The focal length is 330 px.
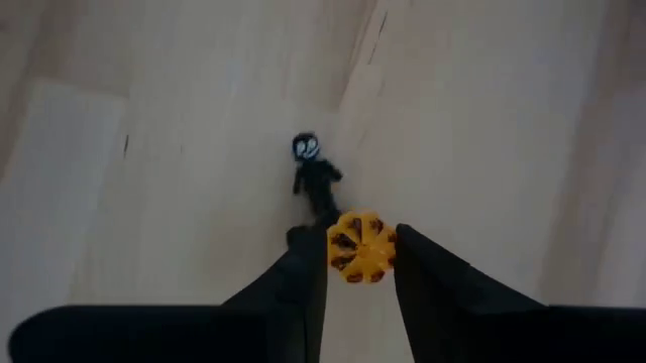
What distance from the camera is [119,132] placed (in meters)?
0.14

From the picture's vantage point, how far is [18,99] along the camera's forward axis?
14.3cm

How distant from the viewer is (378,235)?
10.3 centimetres

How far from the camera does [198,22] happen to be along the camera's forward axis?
14.8 centimetres

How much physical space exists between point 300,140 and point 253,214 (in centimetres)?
3.9

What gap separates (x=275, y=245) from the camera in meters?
0.15

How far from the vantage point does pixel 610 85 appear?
0.510 ft

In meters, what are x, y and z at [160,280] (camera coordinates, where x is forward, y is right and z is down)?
(0.143, -0.073, 0.043)

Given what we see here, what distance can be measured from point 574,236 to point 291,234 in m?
0.13

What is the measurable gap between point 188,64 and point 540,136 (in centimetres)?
16.6

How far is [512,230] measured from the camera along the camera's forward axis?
151mm

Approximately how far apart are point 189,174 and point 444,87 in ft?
0.40

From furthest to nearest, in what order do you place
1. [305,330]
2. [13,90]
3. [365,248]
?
1. [13,90]
2. [365,248]
3. [305,330]

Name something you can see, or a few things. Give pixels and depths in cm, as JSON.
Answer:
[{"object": "orange trinket", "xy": [360, 247], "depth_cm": 10.2}, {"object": "black trinket", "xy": [315, 178], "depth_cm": 14.4}]

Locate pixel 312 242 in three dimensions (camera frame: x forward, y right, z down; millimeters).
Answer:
(89, -4, 16)

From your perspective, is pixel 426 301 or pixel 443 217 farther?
pixel 443 217

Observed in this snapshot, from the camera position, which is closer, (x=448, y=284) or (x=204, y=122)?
(x=448, y=284)

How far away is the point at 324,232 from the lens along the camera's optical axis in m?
0.10
